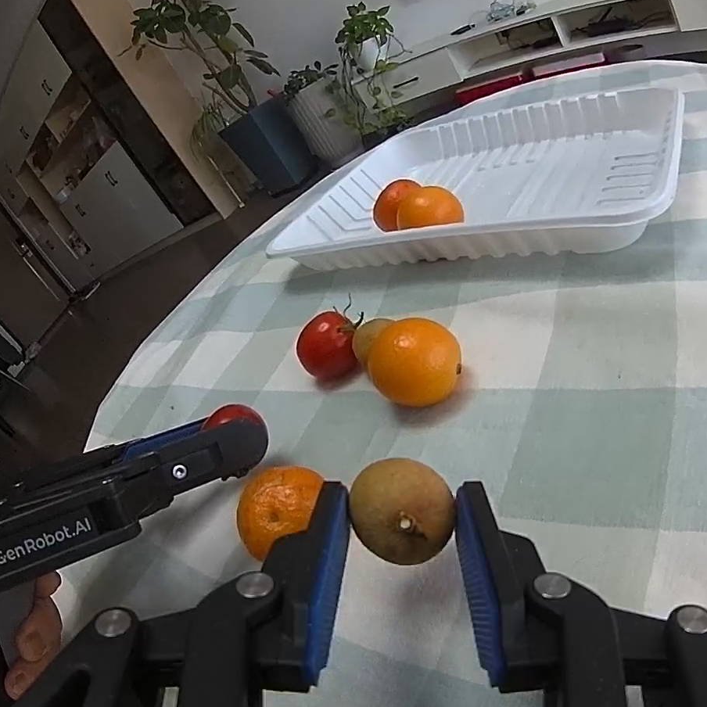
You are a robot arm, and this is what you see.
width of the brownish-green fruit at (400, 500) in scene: 2.5 centimeters
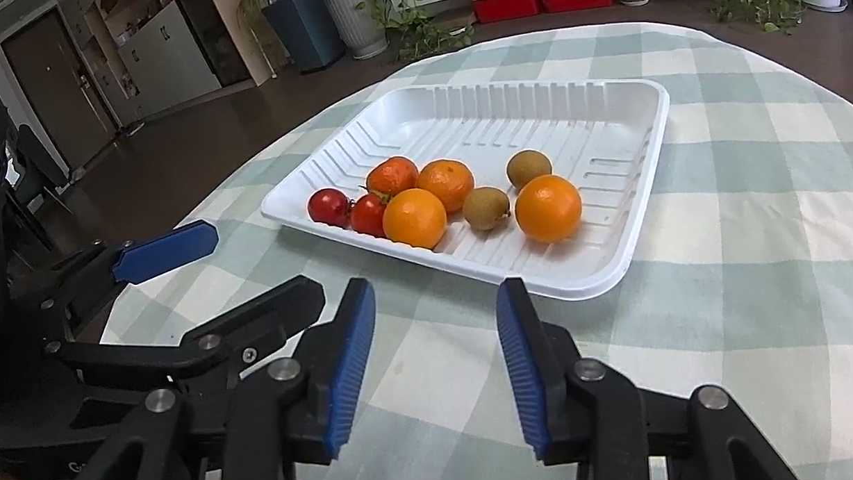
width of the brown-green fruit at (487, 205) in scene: 2.8 centimeters
